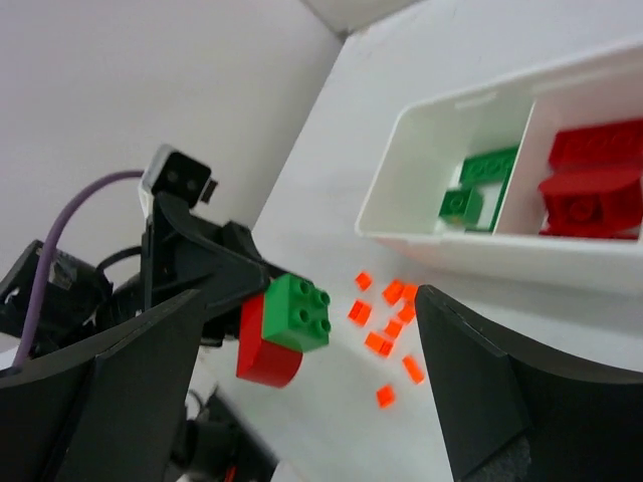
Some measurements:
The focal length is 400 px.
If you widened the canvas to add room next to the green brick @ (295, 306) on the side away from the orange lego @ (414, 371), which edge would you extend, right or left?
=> left
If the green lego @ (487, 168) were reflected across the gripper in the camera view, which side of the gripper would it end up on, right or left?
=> left
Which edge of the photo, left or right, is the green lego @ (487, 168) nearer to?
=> right
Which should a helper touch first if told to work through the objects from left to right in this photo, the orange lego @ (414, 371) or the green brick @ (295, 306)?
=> the green brick
